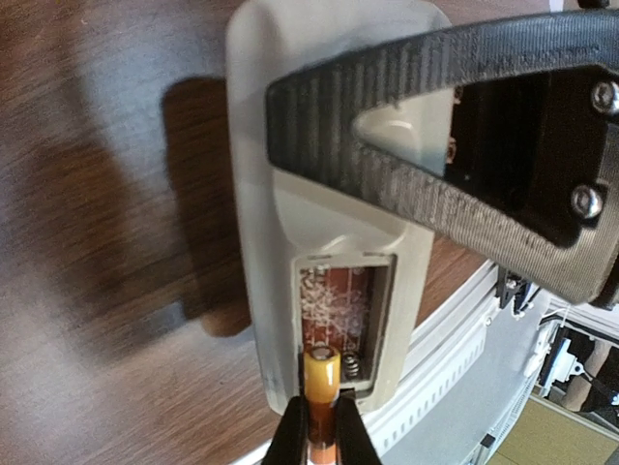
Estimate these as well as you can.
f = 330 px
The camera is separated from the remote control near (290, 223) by 2.6 inches.
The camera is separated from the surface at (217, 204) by 4.6 inches.
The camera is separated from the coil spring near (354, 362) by 3.8 inches.
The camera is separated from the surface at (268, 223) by 2.8 inches.
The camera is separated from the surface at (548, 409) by 79.2 inches.
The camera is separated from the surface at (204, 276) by 4.7 inches.
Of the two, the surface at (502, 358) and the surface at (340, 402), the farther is the surface at (502, 358).
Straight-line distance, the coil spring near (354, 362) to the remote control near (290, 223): 2.1 inches.
